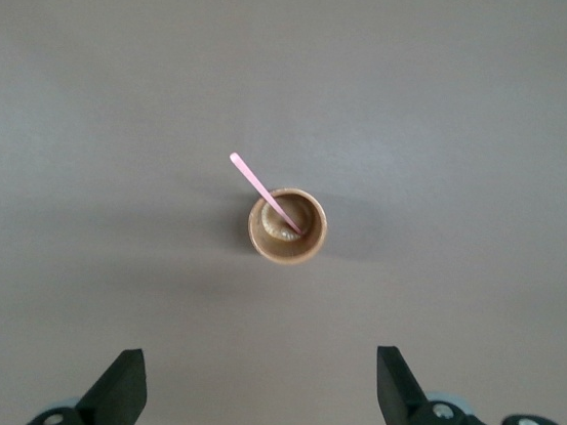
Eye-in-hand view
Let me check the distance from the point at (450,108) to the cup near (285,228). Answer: 10.7 inches.
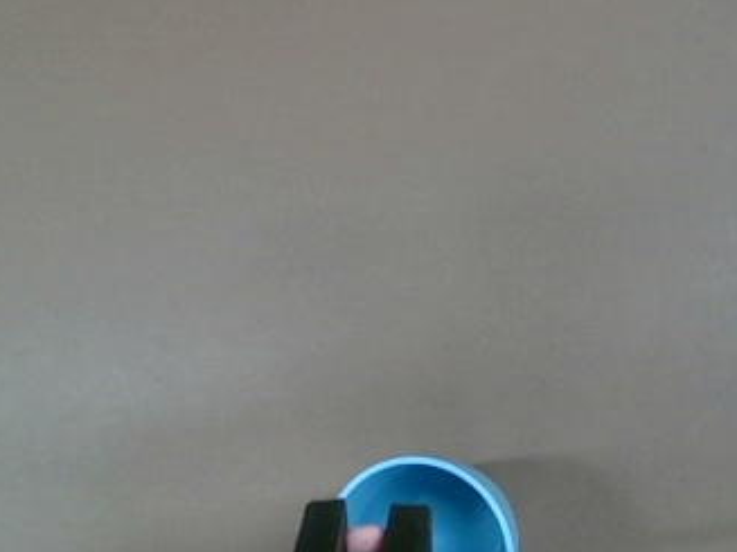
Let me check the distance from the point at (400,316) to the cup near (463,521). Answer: 5.1 inches.
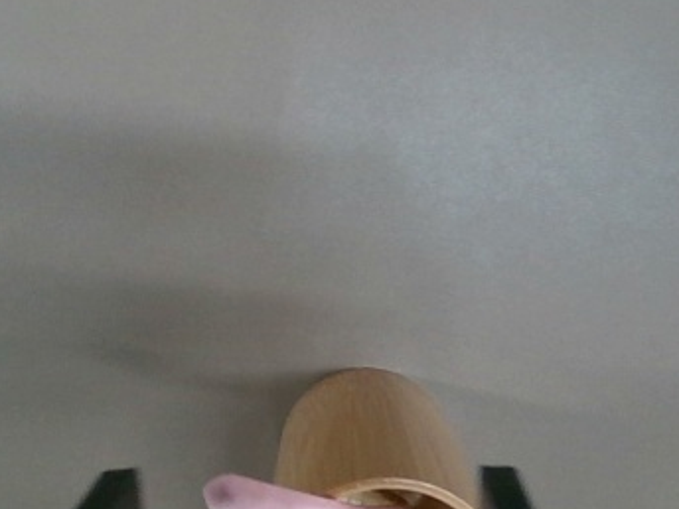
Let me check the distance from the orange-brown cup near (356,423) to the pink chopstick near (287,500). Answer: 3.0 inches.
